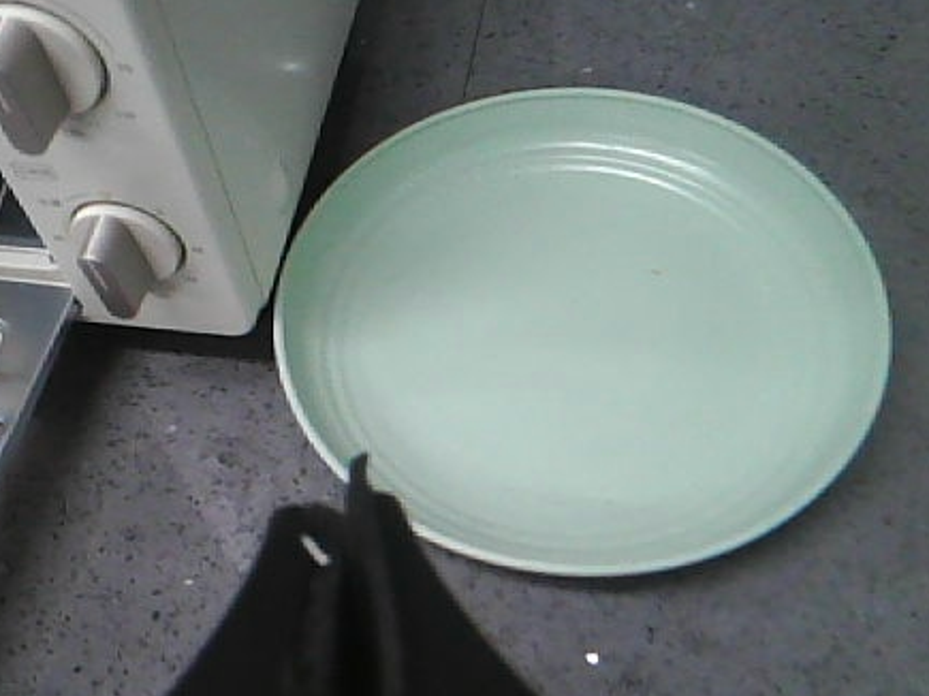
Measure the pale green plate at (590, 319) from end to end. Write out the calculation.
Actual size ≈ 19.2 cm
Edges: (276, 331), (889, 331)
Size in pixels = 889 − 276 = 613 px
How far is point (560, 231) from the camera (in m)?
0.394
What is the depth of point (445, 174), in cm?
40.6
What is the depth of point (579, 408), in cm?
35.0
